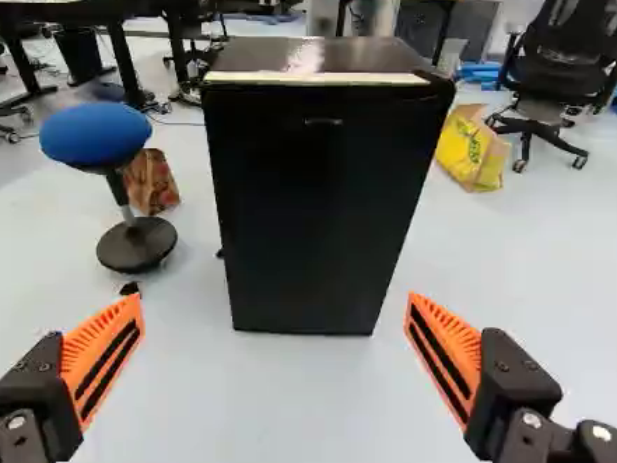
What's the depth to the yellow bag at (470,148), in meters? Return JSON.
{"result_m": 1.778}
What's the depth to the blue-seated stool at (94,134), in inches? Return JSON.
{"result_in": 33.5}
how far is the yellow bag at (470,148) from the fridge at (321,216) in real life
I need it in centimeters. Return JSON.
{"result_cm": 132.9}
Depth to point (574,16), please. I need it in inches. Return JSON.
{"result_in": 63.5}
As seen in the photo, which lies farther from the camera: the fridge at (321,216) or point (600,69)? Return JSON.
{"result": "point (600,69)"}
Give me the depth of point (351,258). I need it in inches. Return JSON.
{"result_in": 34.0}
